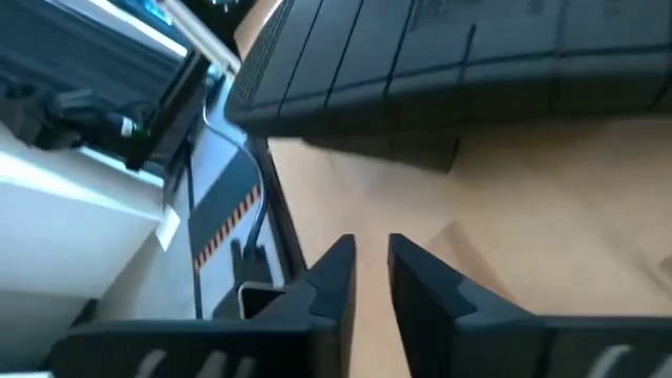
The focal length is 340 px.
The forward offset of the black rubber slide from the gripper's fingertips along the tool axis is 4 centimetres.
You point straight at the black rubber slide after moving 0 centimetres left and 5 centimetres up.
